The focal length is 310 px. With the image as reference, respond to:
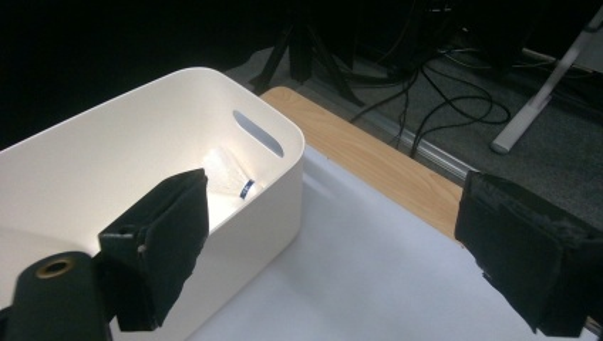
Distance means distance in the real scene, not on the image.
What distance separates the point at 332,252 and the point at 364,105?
1227 mm

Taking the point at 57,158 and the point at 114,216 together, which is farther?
the point at 114,216

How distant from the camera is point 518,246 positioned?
7.0cm

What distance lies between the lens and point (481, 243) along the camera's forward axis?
0.083 meters

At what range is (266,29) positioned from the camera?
1.452m

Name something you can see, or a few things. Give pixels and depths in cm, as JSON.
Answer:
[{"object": "bin", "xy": [268, 215], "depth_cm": 25.5}]

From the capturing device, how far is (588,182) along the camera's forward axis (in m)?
1.169

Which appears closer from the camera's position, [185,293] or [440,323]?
[185,293]

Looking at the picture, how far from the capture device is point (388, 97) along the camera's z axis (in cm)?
151.6

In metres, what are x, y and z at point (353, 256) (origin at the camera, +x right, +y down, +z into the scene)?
(0.059, 0.097, 0.347)

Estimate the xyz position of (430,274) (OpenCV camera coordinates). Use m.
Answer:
(0.140, 0.114, 0.333)

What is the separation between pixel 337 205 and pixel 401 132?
1.063 meters

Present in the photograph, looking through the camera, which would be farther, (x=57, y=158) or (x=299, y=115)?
(x=299, y=115)

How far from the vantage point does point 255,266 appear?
1.000 ft

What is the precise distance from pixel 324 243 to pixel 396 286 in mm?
88

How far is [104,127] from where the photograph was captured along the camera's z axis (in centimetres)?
30.0

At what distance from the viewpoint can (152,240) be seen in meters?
0.062

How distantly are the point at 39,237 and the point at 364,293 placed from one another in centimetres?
33.6
